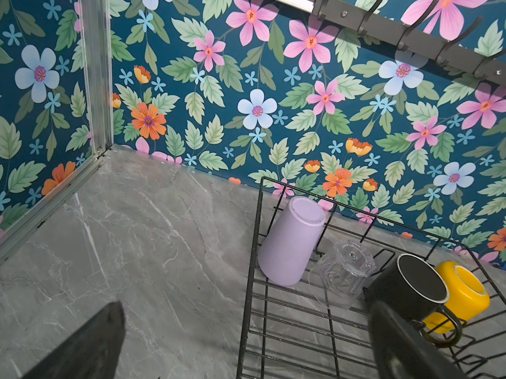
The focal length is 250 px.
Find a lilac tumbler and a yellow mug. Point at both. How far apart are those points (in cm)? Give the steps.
Lilac tumbler: pixel (295, 233), depth ≈ 37.2 cm
Yellow mug: pixel (470, 299), depth ≈ 38.8 cm
Offset in the image plane ≈ 29.6 cm
Depth offset = 38.8 - 37.2 = 1.6 cm
Total distance = √(offset in the image plane² + depth offset²) = √(29.6² + 1.6²) = 29.6 cm
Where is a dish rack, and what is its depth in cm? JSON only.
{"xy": [304, 342], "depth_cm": 38.5}
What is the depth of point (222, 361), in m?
0.339
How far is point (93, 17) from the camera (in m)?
0.478
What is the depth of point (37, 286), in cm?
34.3
